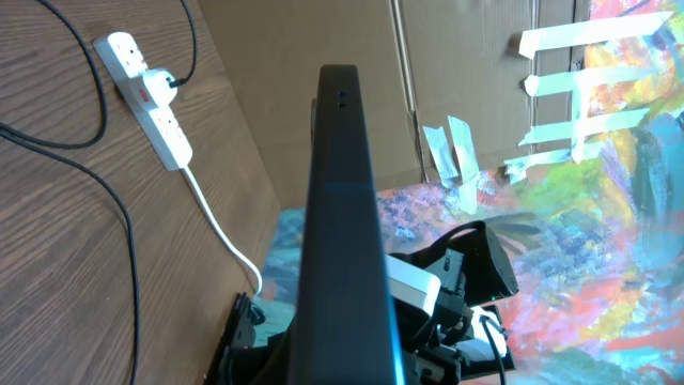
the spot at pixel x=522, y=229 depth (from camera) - 112 cm.
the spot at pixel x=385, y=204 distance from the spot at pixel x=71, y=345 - 85 cm.
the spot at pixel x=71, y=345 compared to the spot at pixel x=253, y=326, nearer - The spot at pixel x=71, y=345.
